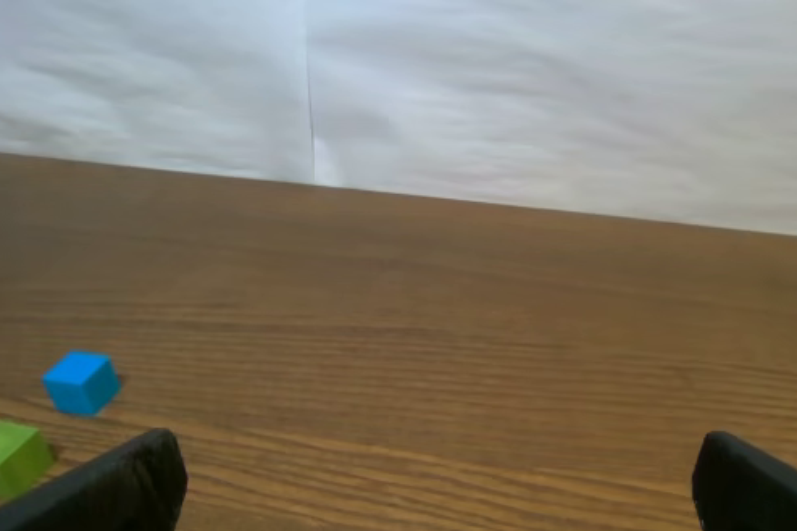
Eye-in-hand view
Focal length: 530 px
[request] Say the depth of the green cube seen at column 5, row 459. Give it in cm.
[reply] 25.9 centimetres
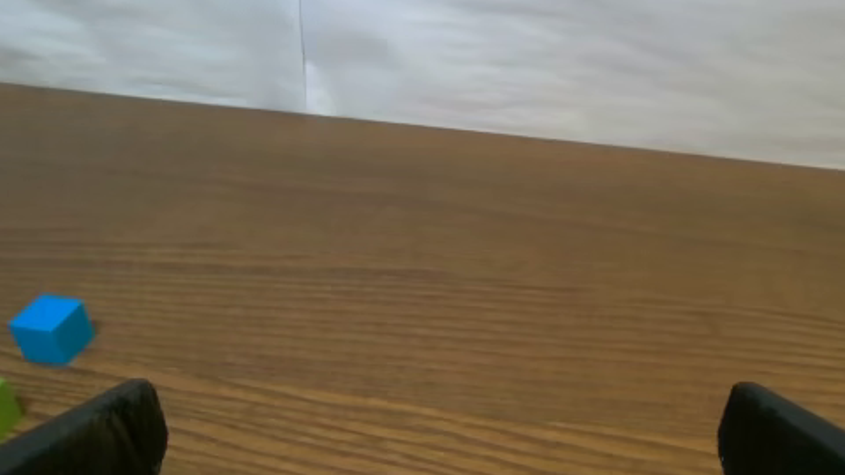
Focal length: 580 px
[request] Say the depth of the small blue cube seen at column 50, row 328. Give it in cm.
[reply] 31.3 centimetres
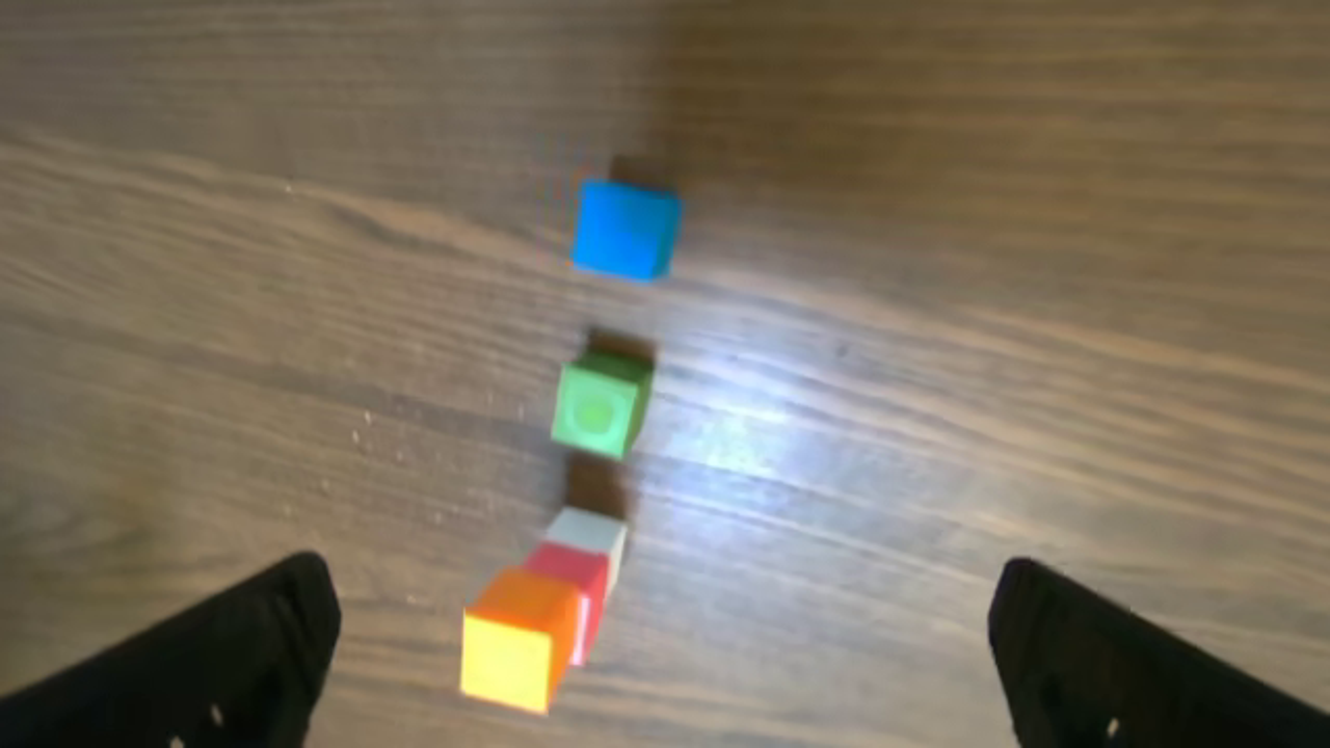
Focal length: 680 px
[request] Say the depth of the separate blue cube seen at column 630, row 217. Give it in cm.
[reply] 21.0 centimetres
